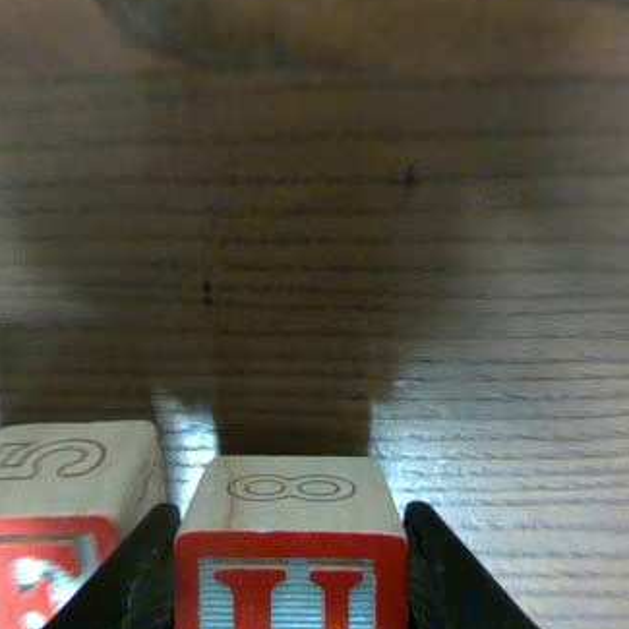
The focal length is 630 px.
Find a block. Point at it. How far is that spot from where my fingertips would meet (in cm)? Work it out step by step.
Where the fingertips would meet: at (273, 542), depth ≈ 9.5 cm
Block: at (289, 540), depth ≈ 7.7 cm
Ahead = object depth − fingertip depth = 7.7 − 9.5 = -1.8 cm
Right of the fingertips ≈ 0.2 cm
Down from the fingertips ≈ -0.6 cm
Distance = √(ahead² + right² + down²) = √((-1.8)² + 0.2² + (-0.6)²) = 1.9 cm
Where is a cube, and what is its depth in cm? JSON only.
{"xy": [49, 496], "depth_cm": 9.2}
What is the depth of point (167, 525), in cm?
8.6
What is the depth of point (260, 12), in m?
0.10
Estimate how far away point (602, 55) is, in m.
0.10
